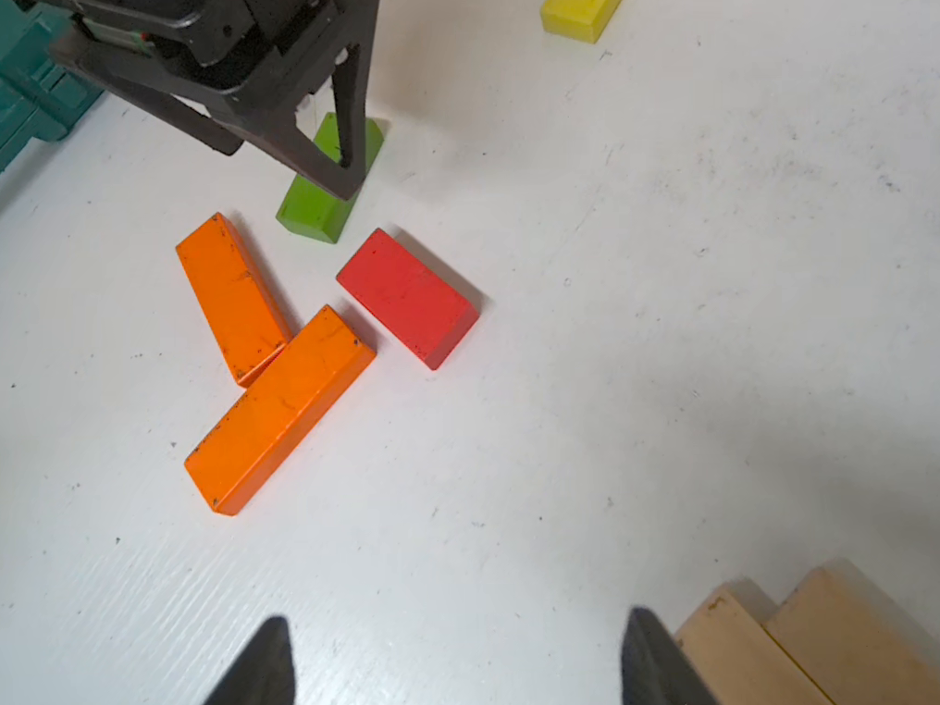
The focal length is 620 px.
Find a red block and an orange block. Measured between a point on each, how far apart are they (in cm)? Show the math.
Red block: at (411, 300), depth ≈ 26.2 cm
Orange block: at (325, 358), depth ≈ 26.4 cm
Gap in the image plane ≈ 4.3 cm
Depth gap = 26.4 - 26.2 = 0.2 cm
Distance = √(gap in the image plane² + depth gap²) = √(4.3² + 0.2²) = 4.3 cm
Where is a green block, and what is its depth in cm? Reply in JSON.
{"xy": [318, 223], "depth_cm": 29.5}
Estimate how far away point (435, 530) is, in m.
0.237
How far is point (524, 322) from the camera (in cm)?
25.8
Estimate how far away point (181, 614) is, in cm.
25.5
